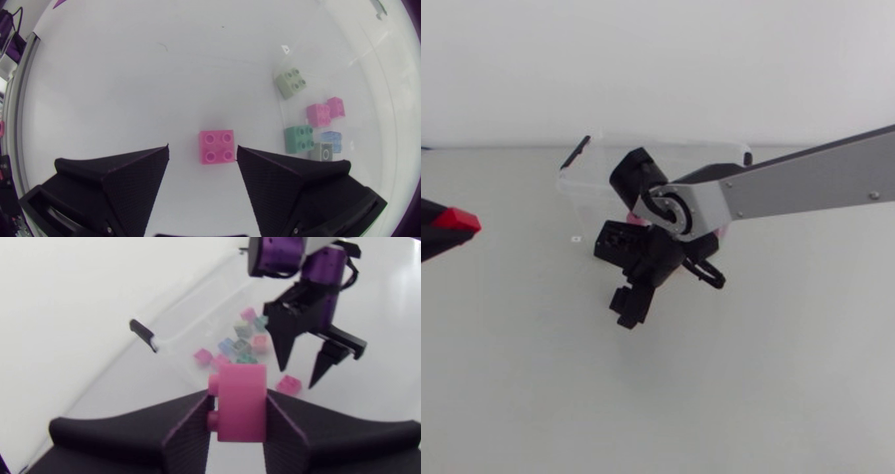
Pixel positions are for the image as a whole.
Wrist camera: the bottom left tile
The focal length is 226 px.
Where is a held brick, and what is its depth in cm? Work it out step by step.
Position in the image: (244, 402)
Edges: (238, 441), (241, 364)
Apparent size = sqrt((241 - 238)**2 + (441 - 364)**2) = 77 px
Physical size ~ 3.4 cm
Distance = focal length * physical size / apparent size = 226 * 3.4 / 77 = 10.0 cm
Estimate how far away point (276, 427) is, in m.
0.073
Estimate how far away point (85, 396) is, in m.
0.555
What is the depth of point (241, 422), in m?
0.091
